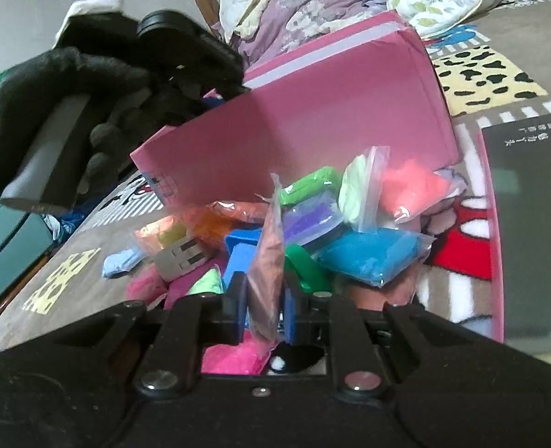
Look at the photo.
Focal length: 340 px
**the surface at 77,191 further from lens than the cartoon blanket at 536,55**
Nope.

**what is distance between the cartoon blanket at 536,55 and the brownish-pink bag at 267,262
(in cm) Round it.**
44 cm.

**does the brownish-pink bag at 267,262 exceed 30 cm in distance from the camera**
Nope.

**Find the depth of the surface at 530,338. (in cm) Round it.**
9 cm.

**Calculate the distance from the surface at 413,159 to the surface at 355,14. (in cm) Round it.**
103 cm.

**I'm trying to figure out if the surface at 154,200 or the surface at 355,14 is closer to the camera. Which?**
The surface at 154,200.

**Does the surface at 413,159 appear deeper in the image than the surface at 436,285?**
Yep.

